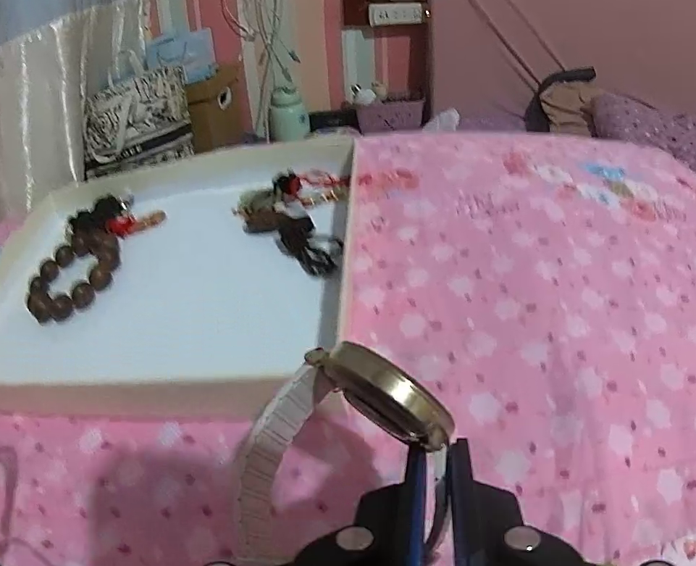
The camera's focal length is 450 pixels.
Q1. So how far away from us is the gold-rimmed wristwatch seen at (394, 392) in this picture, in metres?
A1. 0.104 m

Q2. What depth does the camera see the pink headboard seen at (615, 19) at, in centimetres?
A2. 102.0 cm

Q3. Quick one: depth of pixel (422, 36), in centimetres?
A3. 120.9 cm

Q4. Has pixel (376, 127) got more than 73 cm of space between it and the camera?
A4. yes

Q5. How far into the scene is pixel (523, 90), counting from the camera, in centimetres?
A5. 117.7 cm

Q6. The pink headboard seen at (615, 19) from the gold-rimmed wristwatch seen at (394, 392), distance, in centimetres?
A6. 147.1 cm

